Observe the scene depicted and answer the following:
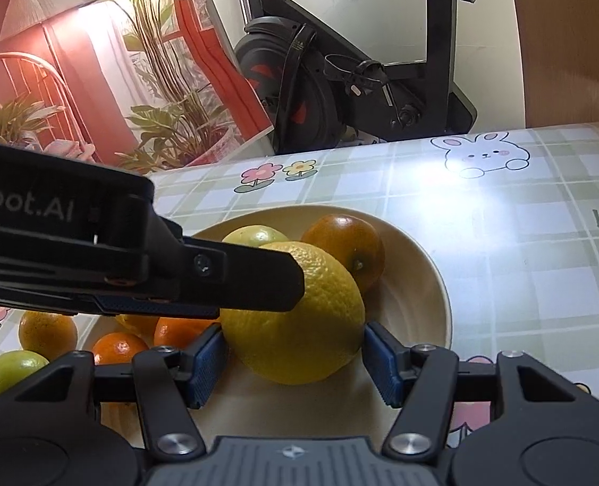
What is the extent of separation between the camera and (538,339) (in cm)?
14.8

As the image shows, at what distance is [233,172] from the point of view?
0.38 m

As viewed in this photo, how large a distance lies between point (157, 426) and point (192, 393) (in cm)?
2.7

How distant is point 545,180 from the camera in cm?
23.0

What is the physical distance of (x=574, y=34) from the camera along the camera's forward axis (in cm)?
30.8

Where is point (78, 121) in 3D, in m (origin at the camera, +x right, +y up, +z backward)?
(-0.537, 0.293, -0.825)

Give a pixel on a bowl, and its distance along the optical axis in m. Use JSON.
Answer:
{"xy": [423, 307], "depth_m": 0.162}

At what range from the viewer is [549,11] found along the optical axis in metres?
0.31

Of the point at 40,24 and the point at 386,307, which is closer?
the point at 386,307

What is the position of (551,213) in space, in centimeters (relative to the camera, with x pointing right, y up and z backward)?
(15.1, 1.7, -20.3)

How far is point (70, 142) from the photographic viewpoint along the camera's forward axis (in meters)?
0.82

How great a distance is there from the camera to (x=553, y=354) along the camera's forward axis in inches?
5.48

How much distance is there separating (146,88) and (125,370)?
3.408 feet

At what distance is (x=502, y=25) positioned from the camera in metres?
0.83

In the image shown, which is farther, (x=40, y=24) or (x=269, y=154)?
(x=269, y=154)

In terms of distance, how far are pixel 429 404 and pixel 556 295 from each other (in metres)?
0.13

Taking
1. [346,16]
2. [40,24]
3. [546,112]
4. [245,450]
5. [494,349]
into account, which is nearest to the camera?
[245,450]

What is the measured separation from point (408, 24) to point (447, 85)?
0.40 metres
